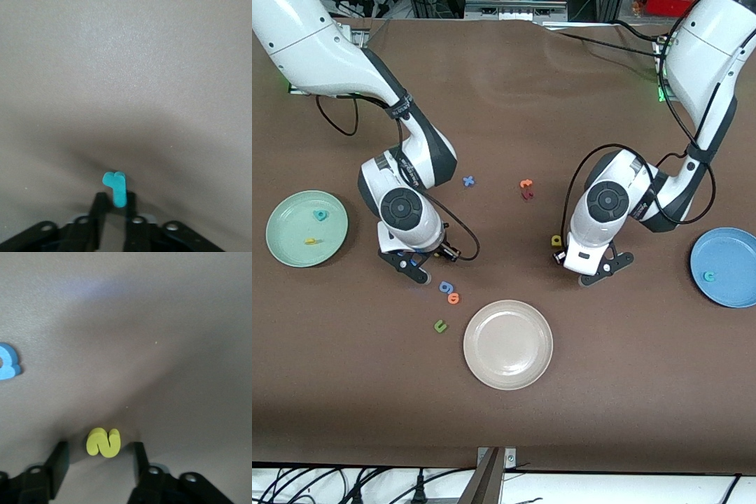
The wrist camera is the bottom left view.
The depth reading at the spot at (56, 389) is 141 millimeters.
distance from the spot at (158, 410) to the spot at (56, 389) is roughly 76 millimeters
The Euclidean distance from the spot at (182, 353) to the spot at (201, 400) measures 39 millimeters.
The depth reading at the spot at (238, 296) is 138 millimeters.
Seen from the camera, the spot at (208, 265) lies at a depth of 131 millimeters.
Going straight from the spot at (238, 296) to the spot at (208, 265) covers 29 millimeters.
